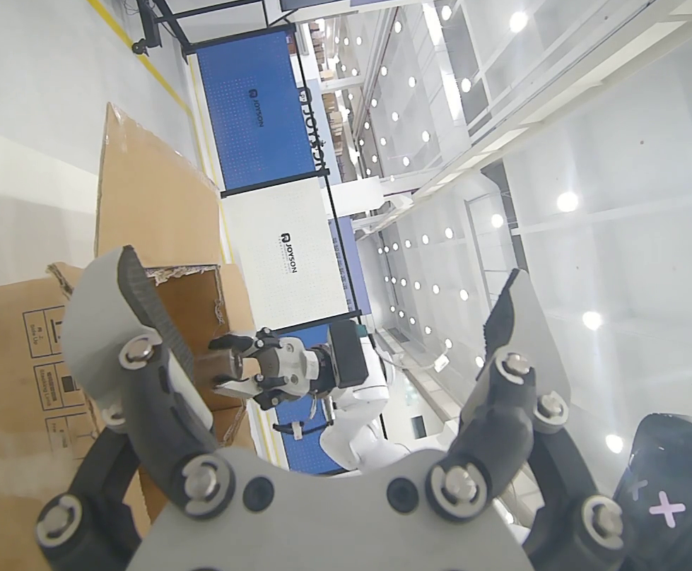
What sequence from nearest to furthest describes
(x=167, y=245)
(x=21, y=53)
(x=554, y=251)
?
(x=167, y=245)
(x=21, y=53)
(x=554, y=251)

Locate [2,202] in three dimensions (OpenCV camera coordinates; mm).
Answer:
(-354, -84, 312)

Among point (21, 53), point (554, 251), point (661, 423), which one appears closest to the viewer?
point (661, 423)

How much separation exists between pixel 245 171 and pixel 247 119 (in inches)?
19.90

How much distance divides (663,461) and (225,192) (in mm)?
3326

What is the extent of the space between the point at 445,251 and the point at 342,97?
3452mm

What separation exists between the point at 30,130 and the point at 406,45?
19.145 ft

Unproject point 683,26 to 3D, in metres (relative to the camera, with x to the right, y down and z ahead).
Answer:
(3.214, -2.422, 2.763)

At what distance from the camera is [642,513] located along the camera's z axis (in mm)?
441

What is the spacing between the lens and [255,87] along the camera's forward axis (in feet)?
10.093

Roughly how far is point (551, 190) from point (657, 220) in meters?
1.166

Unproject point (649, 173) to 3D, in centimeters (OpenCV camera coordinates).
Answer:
(317.8, -115.6, 336.5)

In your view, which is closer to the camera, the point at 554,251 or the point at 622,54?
the point at 622,54

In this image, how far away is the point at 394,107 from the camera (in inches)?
238.49

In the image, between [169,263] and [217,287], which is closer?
[169,263]

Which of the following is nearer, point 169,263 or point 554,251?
point 169,263

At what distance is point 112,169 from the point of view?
22.8 cm

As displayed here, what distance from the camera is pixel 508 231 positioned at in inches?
195.32

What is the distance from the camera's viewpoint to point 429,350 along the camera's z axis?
698.8cm

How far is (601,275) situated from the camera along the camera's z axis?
3976 millimetres

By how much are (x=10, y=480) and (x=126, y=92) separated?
7.570 ft

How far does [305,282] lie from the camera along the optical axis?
3237 millimetres

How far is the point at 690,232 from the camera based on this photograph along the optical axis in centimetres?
320.3
